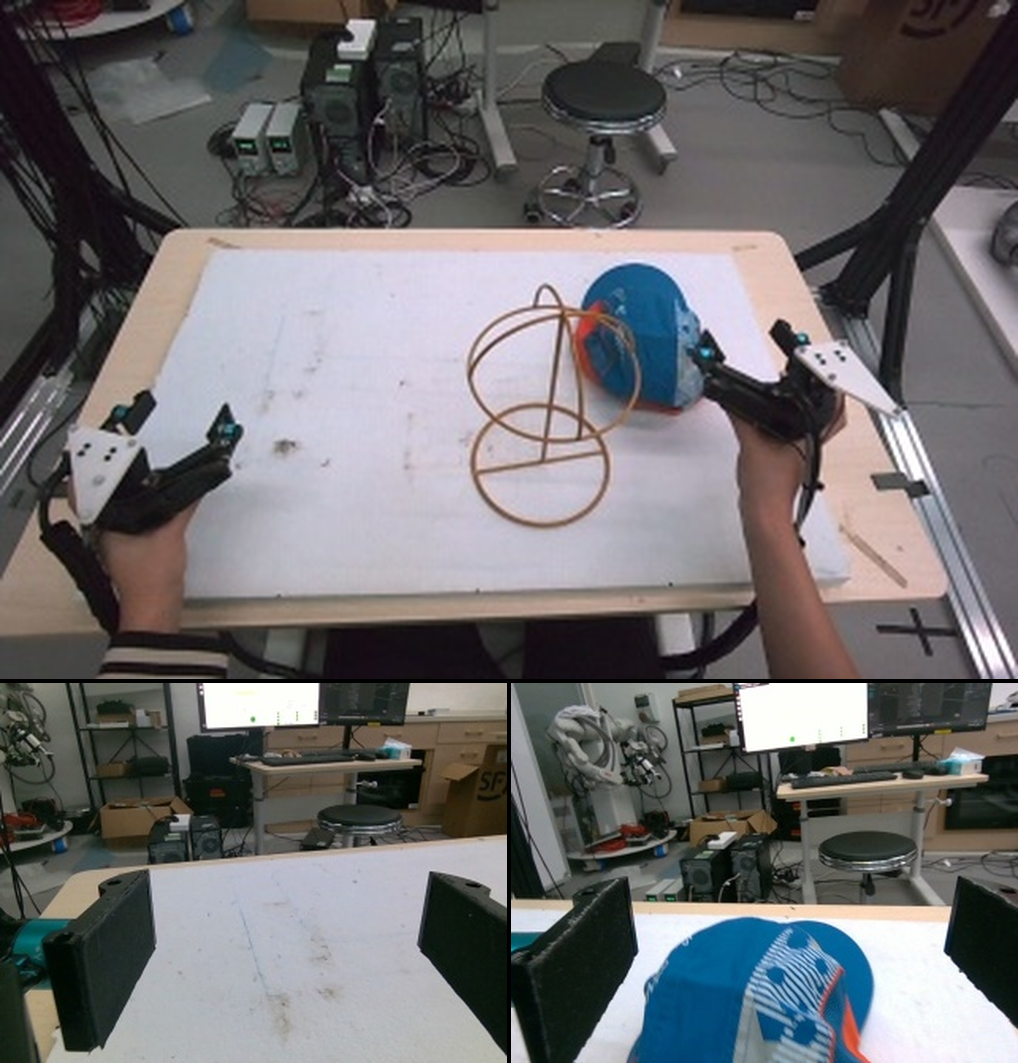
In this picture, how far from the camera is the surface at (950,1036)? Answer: around 0.26 metres
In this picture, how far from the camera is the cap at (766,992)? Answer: around 0.17 metres
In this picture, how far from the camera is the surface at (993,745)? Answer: around 2.15 metres
